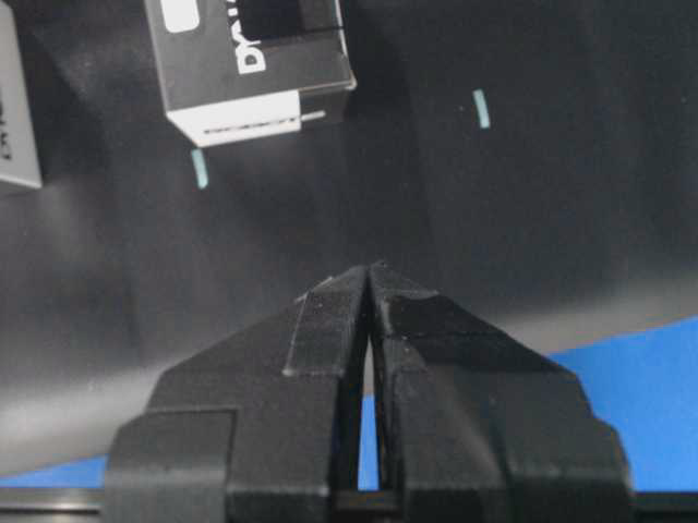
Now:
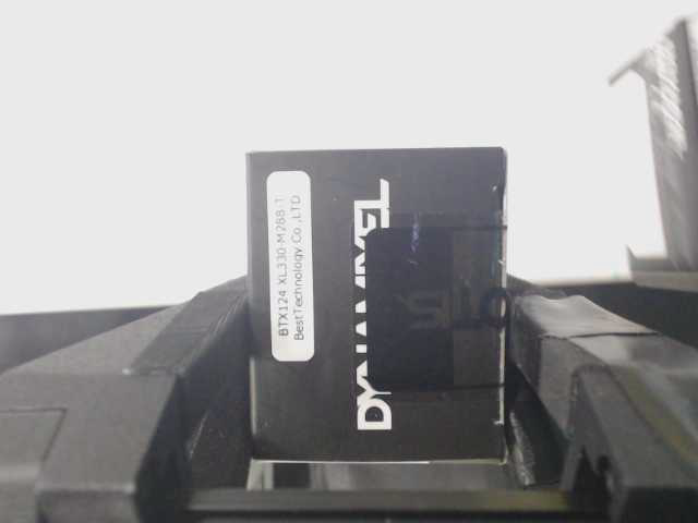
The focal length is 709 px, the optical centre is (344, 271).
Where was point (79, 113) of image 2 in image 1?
out of view
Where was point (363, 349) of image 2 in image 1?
moved
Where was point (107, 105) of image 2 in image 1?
out of view
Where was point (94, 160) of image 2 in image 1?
out of view
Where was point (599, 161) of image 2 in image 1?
out of view
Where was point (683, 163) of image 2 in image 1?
out of view
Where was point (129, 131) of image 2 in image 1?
out of view
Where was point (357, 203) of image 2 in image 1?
out of view
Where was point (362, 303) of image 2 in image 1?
out of view
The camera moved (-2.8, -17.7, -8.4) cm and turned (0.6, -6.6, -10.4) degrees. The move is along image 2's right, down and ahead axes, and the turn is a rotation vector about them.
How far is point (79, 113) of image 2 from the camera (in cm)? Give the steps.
Match in image 1: out of view, so can't triangulate
Estimated depth ≈ 21.8 cm
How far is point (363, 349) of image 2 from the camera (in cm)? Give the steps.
Match in image 1: it moved, so can't triangulate
Estimated depth ≈ 13.6 cm
